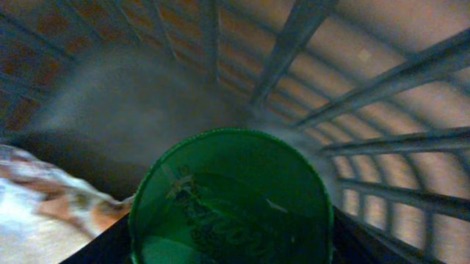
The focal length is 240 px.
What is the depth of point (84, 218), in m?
0.162
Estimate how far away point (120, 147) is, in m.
0.180
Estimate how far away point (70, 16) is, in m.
0.144
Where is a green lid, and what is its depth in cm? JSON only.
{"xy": [232, 205], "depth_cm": 7.6}
